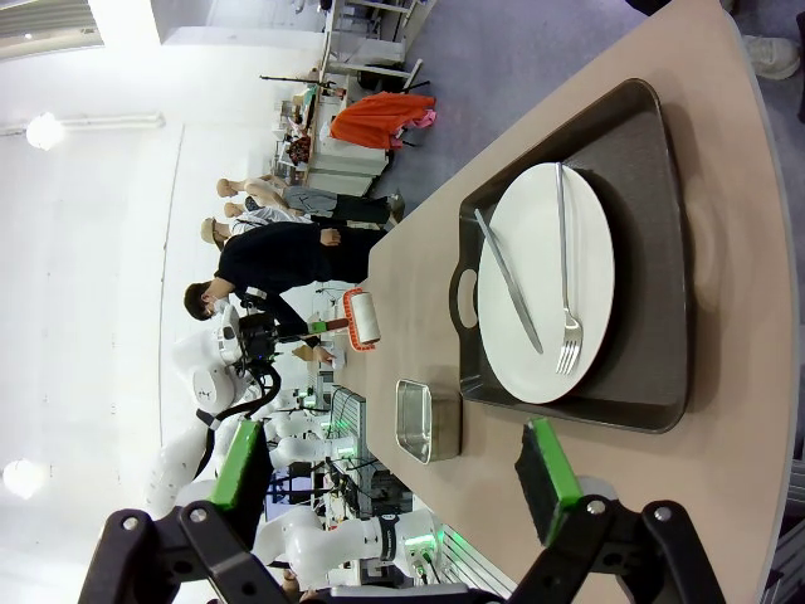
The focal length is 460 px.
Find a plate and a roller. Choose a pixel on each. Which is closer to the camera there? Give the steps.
Plate: at (523, 223), depth ≈ 52.1 cm
Roller: at (359, 307), depth ≈ 95.2 cm
Compare the depths: 52.1 < 95.2
Closer: plate
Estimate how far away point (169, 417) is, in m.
4.08
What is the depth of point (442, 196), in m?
0.82
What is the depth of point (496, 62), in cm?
233.8
